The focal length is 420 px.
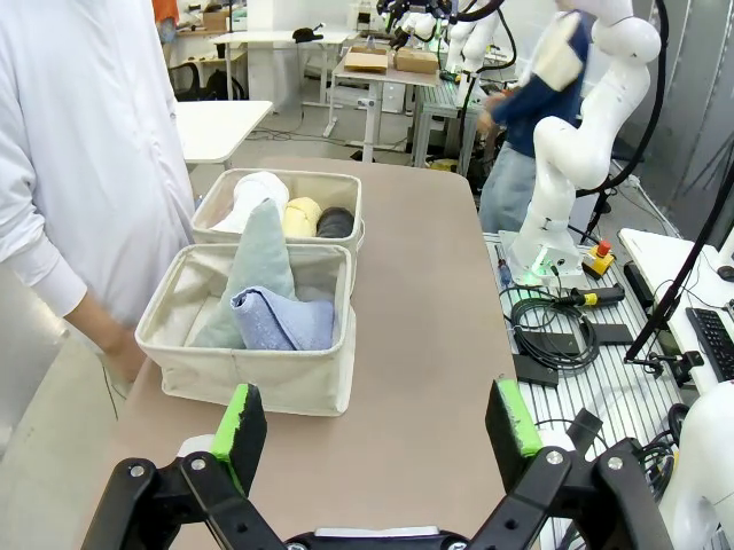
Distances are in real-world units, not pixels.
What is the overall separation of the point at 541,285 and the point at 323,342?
0.693 metres

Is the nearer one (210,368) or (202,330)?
(210,368)

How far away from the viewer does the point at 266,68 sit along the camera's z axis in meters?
3.413

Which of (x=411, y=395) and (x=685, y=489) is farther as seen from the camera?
(x=411, y=395)

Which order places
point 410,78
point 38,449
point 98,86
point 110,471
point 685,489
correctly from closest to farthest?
point 685,489 < point 110,471 < point 98,86 < point 38,449 < point 410,78

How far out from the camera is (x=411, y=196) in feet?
3.348

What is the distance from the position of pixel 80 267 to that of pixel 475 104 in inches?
83.82

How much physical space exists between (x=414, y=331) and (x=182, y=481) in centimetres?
61.3

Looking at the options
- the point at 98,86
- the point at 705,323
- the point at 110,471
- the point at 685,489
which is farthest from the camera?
the point at 705,323

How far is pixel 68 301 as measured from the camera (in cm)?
57.0

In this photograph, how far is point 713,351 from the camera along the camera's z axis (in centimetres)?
76.9

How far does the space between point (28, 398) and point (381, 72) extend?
2.302 meters

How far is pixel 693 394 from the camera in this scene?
2.554ft

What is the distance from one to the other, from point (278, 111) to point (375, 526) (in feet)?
13.285

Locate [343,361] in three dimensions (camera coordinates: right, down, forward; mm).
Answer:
(-31, 117, 586)

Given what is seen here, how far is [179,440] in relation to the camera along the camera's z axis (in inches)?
19.76

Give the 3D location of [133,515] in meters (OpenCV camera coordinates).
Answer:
(-0.055, 0.056, 0.077)

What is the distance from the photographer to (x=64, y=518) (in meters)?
1.013

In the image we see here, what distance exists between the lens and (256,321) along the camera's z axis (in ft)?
1.567

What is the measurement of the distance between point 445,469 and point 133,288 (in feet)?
2.072

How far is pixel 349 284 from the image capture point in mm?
566

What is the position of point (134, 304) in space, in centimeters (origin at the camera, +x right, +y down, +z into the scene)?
(-45.0, 4.8, 72.7)

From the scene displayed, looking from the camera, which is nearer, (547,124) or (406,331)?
(406,331)
